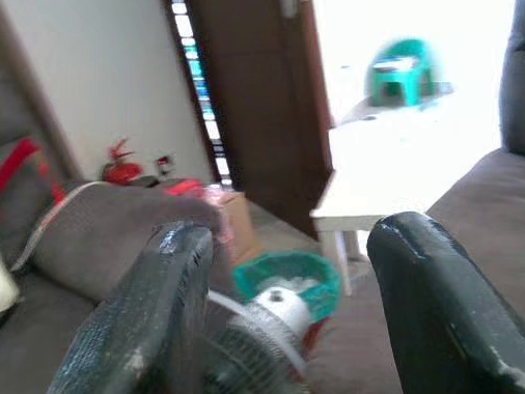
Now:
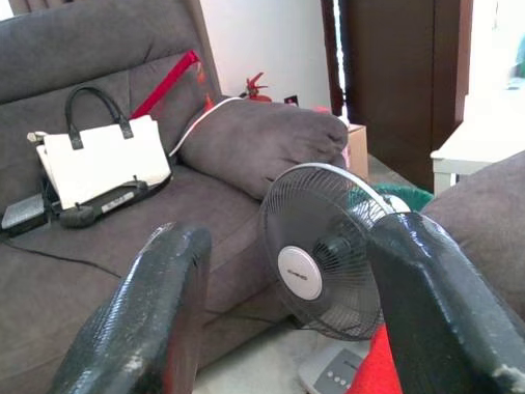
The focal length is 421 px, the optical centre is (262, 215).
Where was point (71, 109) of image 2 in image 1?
out of view
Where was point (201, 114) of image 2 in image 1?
[51, 209]
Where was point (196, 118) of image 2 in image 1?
[45, 215]
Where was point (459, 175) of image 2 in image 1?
[345, 232]
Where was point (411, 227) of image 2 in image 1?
on the gripper
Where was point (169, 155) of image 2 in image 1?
[13, 268]
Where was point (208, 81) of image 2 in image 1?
[55, 166]
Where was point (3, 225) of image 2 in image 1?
out of view
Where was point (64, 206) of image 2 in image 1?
out of view
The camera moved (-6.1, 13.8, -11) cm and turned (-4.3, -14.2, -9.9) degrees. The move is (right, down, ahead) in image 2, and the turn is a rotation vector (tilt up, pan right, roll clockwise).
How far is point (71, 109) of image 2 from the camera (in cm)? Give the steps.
In image 1: out of view, so can't triangulate
Depth ≈ 112.4 cm
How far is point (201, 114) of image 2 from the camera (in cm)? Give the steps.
In image 1: (51, 209)
Lens distortion: small
With the camera's turn undone = (51, 209) rotated by (4.3, 14.2, 9.9) degrees = (174, 154)
Shift in y = 154 - 114 = 40 px
Pixels from centre = 154 - 215 = -61 px
Depth = (focal length · move down - pixels from centre · move ahead) / shift = (421 · 13.8 - (-61) · (-11)) / 40 = (5809.8 - 671) / 40 = 5138.8 / 40 = 128.5 cm
